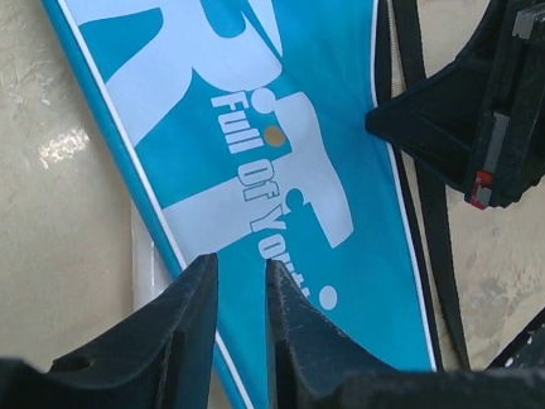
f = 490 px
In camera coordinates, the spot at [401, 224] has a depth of 11.7 inches.
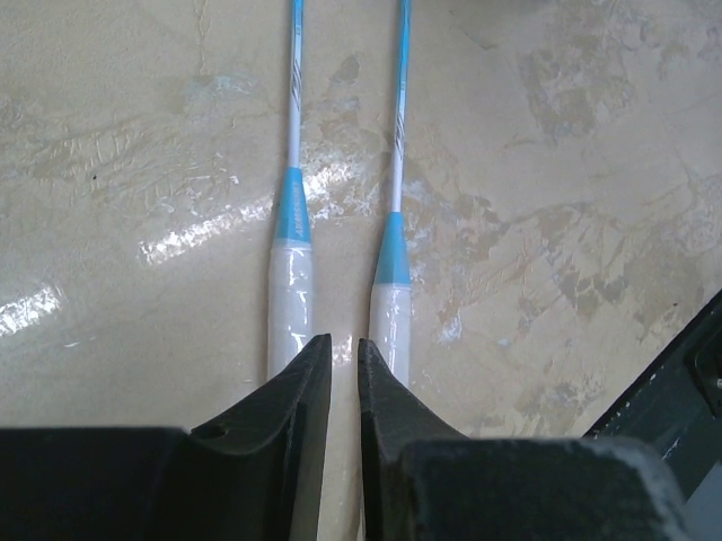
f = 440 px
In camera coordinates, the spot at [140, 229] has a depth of 9.1 inches.
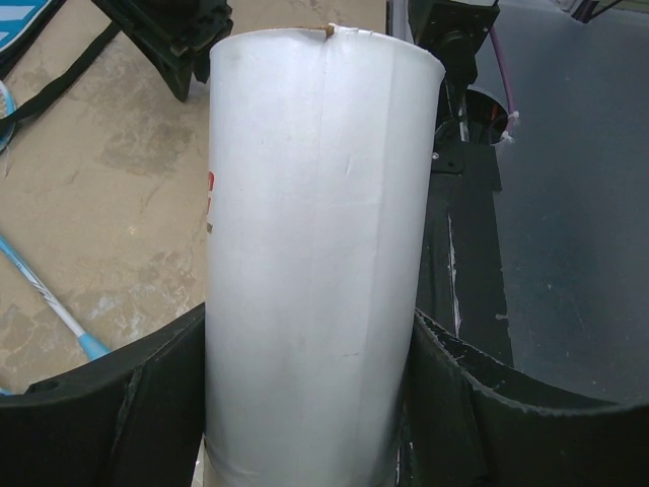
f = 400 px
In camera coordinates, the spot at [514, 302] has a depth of 14.5 inches.
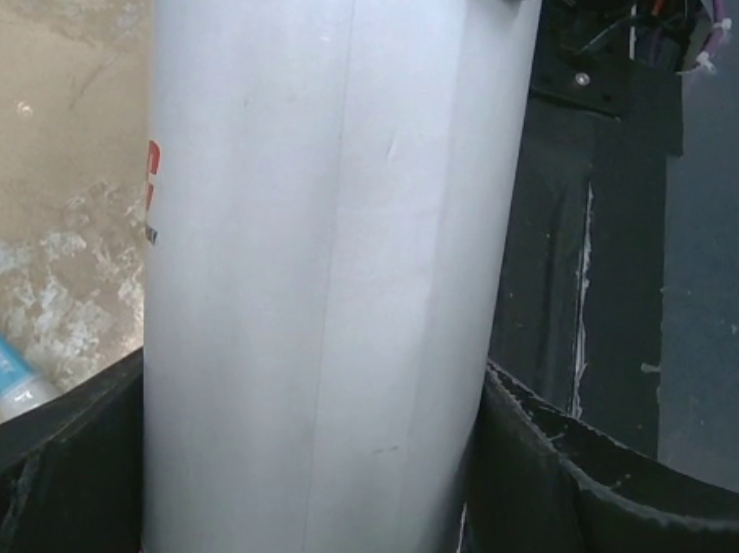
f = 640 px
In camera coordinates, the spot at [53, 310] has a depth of 12.1 inches.
